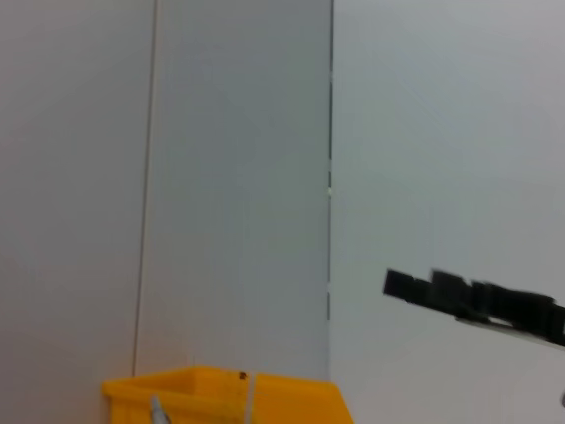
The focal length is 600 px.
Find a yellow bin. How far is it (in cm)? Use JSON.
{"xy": [218, 386], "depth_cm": 66.7}
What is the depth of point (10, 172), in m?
0.519
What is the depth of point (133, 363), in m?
0.625
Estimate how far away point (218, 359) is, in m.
0.738
